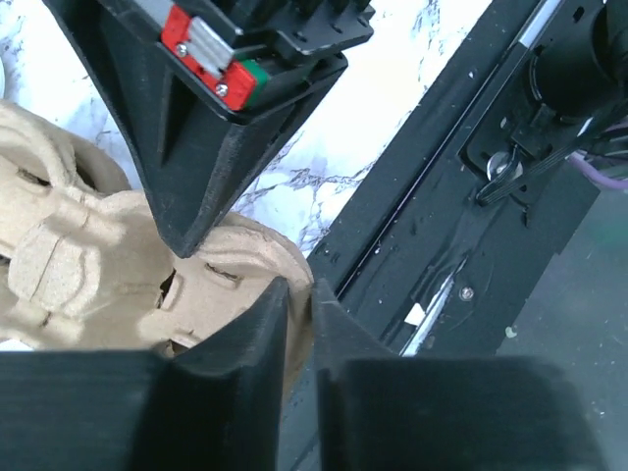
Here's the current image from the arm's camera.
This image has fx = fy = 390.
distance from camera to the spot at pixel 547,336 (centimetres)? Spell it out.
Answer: thirty centimetres
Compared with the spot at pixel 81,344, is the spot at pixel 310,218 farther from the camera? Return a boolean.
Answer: true
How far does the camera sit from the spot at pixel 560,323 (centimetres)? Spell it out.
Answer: thirty centimetres
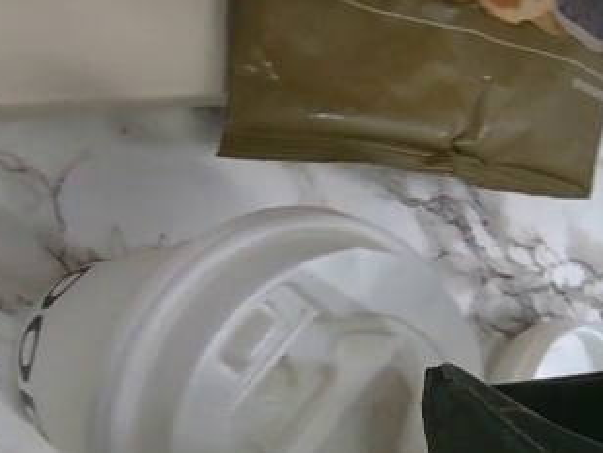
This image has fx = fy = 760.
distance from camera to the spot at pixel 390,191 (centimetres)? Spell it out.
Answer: thirty-four centimetres
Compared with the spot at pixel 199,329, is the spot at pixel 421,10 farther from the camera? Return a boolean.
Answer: true
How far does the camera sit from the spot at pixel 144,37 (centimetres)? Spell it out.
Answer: twenty-three centimetres
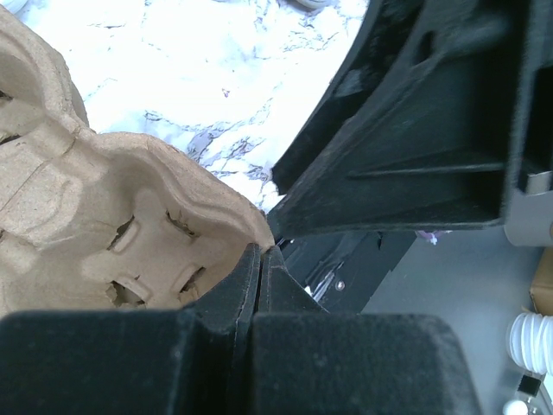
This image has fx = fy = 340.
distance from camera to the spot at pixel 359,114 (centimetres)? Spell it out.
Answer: eleven centimetres
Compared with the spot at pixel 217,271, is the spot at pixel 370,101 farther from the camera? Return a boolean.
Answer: false
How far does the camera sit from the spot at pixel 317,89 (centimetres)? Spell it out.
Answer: thirty-six centimetres
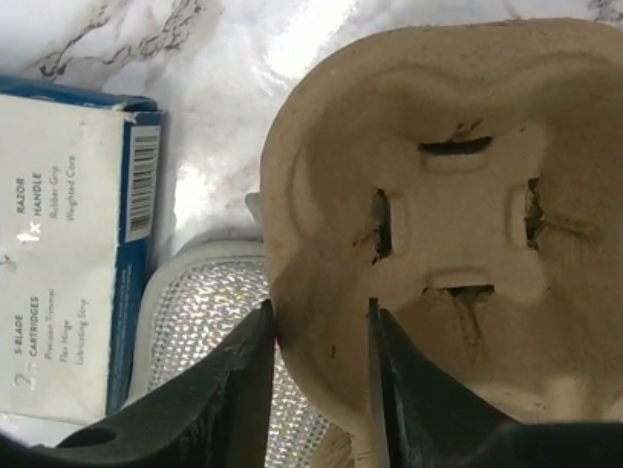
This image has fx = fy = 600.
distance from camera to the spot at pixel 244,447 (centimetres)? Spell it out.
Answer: ten centimetres
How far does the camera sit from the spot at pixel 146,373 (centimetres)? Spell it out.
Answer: twenty-three centimetres
